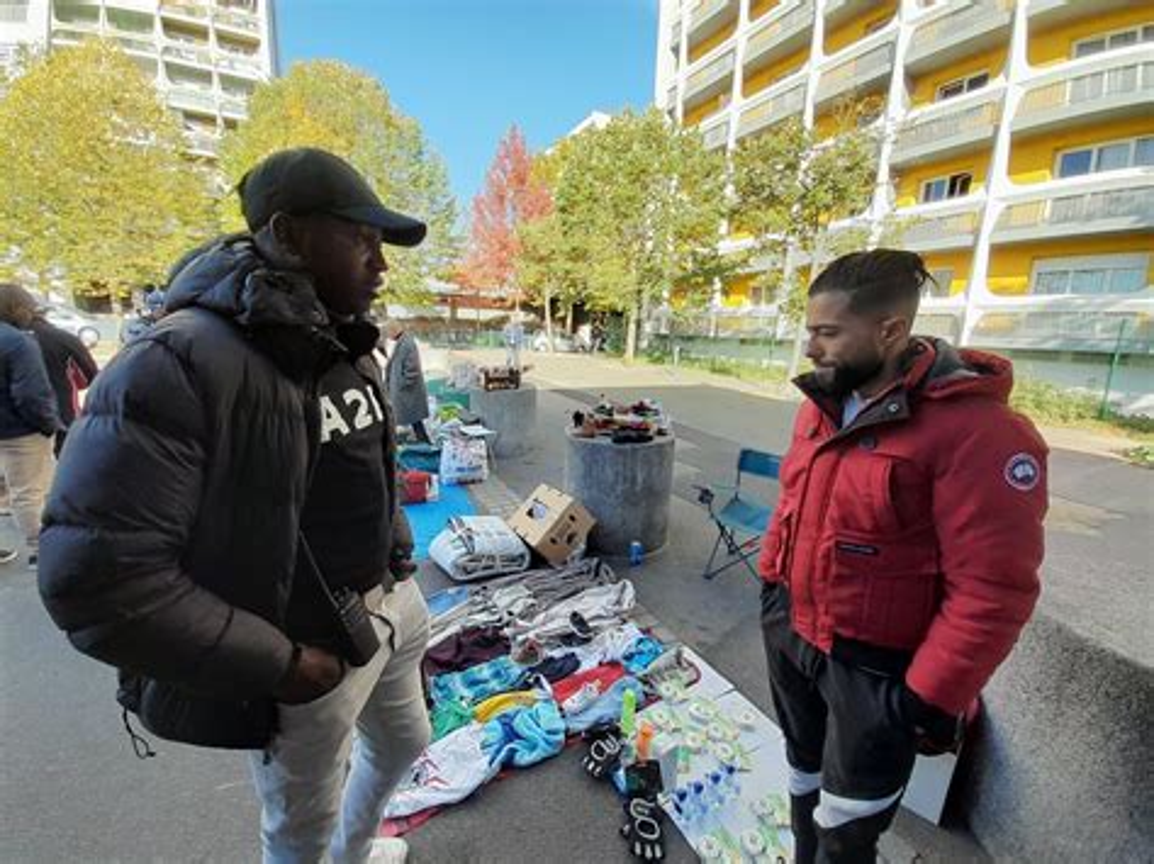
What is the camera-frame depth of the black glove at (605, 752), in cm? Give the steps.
Edges: (610, 724), (599, 781)
True size across the view ≈ 26.9 cm
Size in pixels = √((610 − 599)² + (781 − 724)²) = 58 px
Focal length ≈ 540 px
Depth = focal length × true size ÷ size in pixels = 540 × 26.9 ÷ 58 = 250.4 cm
